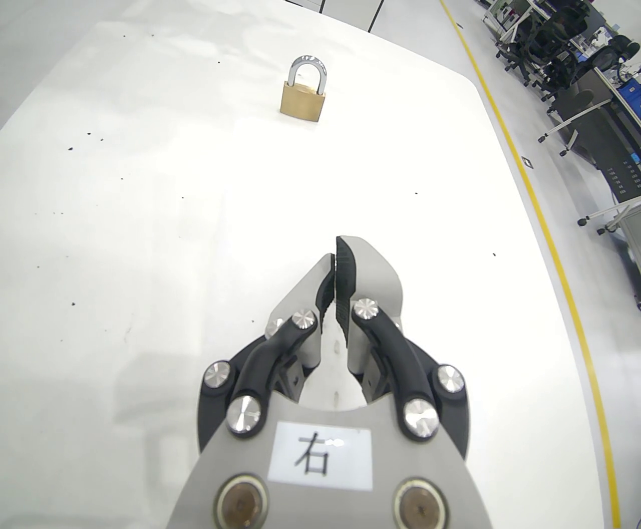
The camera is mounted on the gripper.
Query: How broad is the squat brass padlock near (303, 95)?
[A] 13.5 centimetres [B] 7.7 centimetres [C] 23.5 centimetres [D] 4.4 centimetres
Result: D
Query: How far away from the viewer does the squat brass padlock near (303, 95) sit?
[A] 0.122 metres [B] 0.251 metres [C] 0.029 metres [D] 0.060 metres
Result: B
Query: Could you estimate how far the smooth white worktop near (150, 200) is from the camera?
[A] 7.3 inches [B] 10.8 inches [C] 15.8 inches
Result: A
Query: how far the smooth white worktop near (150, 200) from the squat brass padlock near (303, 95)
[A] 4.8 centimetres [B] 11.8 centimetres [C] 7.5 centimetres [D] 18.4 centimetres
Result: D
